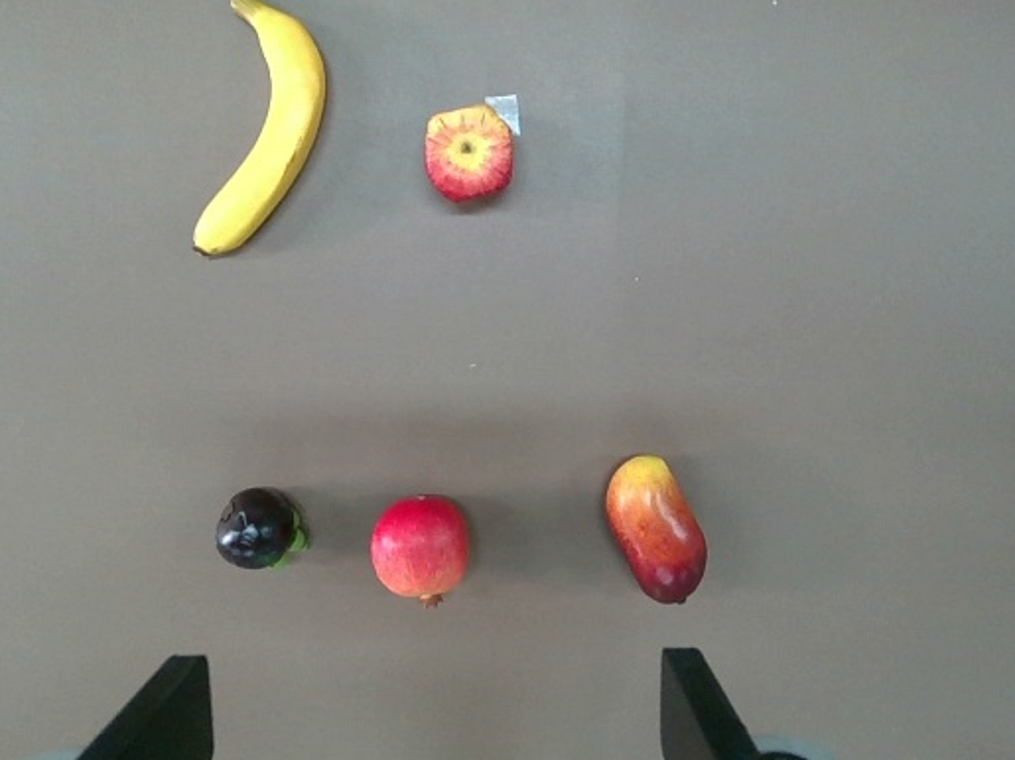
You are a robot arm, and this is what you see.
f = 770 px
In the camera view, does sliding the apple near (468, 140) toward the banana near (274, 160) mean moving it left or right? -> left
Suppose I mirror this picture across its vertical axis. Would the banana near (274, 160) then appear on the left or right? -> right
